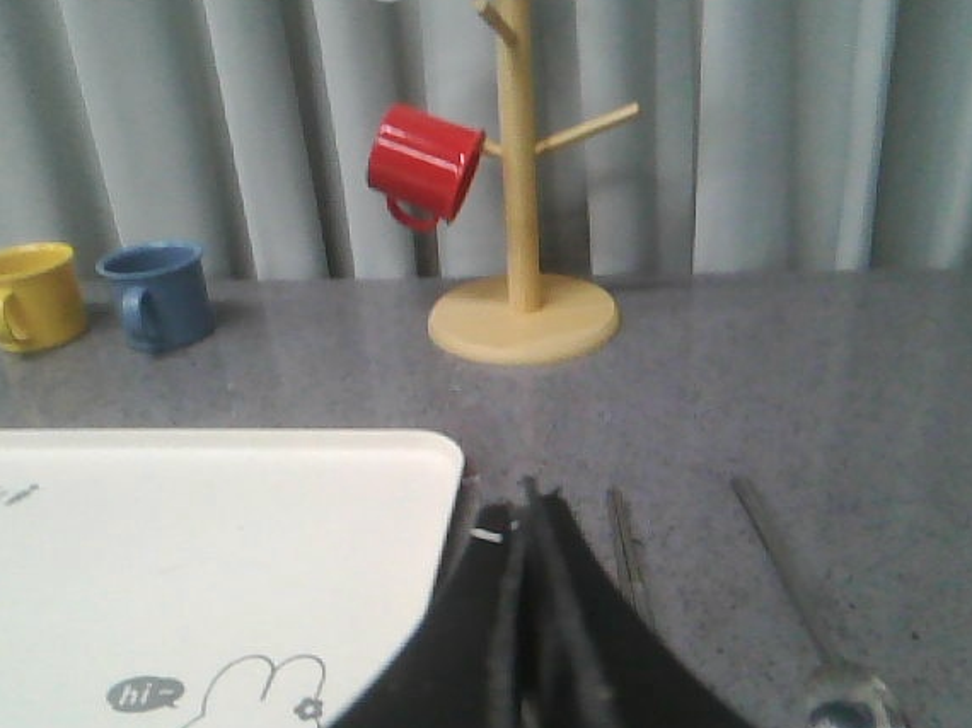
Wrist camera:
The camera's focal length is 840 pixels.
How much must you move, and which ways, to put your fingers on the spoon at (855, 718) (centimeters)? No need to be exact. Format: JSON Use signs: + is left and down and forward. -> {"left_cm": -13, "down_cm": 18, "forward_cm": 16}
